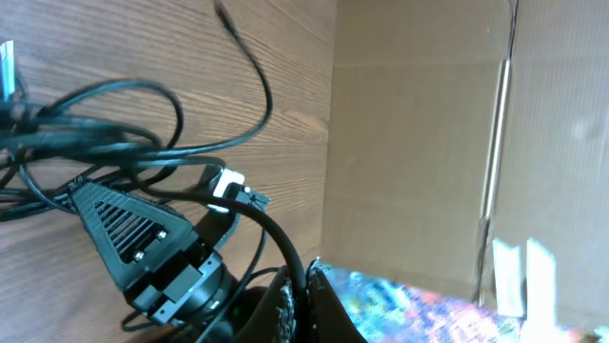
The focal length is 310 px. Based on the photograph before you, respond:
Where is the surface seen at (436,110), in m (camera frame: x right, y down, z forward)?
(0.340, -0.159, 0.801)

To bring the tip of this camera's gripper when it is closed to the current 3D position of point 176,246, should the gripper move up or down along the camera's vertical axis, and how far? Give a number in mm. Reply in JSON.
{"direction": "down", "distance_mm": 24}

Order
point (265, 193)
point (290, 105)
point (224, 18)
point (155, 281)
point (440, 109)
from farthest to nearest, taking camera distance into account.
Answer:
point (440, 109), point (290, 105), point (265, 193), point (224, 18), point (155, 281)

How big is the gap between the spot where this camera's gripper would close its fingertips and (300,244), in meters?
0.77

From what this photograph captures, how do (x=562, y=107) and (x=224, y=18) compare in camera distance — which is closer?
(x=224, y=18)

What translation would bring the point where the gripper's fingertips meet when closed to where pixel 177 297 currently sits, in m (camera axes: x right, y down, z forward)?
(-0.092, 0.058, 0.129)

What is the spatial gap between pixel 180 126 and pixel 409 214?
647mm

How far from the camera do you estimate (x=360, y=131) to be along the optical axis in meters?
0.90

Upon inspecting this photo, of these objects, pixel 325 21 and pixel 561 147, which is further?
pixel 325 21

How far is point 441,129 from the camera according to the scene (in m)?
0.80

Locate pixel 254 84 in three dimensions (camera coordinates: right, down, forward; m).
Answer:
(-0.098, -0.169, 0.595)

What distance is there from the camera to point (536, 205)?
72.2 cm

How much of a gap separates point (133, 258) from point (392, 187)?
2.443 ft

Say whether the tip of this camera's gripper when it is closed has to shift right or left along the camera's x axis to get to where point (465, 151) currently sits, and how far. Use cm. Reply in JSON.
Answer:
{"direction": "right", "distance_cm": 40.7}

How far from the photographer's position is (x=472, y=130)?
0.77m

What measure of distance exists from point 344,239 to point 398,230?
16.5 cm

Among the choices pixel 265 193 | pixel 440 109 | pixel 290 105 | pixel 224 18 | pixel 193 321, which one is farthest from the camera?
pixel 440 109

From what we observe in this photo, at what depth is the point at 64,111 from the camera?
1.051ft

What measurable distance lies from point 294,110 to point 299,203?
24.1cm

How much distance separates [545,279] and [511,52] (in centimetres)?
54.2

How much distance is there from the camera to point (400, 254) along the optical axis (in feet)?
2.87

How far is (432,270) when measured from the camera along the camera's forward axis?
2.761ft

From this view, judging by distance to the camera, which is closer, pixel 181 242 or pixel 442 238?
pixel 181 242

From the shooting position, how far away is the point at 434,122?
2.642ft

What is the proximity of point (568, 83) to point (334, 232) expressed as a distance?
683 mm

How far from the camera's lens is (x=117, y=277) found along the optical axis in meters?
0.22

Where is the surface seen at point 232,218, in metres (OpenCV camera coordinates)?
(-0.066, 0.042, 0.283)
